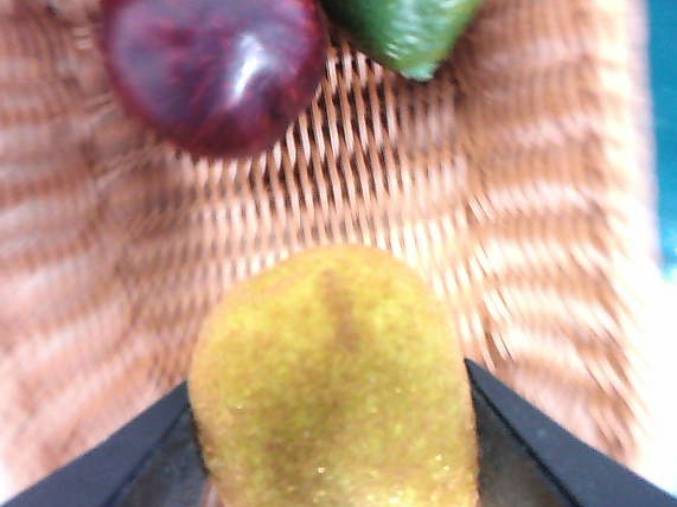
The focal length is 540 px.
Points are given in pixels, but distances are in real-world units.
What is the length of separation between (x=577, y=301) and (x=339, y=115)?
0.341 feet

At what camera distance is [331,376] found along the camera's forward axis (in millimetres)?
88

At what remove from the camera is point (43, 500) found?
7.3cm

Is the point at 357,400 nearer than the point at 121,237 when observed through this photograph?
Yes

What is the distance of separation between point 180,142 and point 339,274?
0.081 metres

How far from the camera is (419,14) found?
0.488 feet

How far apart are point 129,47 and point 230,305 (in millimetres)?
82

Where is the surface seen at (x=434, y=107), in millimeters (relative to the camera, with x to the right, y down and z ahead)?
(35, -54, 197)

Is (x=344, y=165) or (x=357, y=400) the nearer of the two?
(x=357, y=400)

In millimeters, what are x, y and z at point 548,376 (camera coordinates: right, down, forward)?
(73, 43, 188)

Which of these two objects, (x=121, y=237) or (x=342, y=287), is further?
(x=121, y=237)

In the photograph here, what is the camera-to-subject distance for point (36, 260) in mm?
172

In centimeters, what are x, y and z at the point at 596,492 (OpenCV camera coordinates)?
(3.5, 3.2, 7.3)

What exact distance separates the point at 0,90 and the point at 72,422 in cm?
10.7

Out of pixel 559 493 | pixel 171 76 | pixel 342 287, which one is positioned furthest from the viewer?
pixel 171 76

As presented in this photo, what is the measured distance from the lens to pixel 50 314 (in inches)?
6.89

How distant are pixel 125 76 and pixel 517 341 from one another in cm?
15.7

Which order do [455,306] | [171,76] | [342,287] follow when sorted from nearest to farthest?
[342,287] < [171,76] < [455,306]

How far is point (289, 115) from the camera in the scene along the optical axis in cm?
16.0

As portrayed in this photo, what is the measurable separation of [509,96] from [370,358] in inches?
4.48

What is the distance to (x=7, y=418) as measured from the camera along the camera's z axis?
165 mm

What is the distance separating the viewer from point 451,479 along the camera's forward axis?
0.093 metres

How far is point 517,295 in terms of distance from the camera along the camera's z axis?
192mm
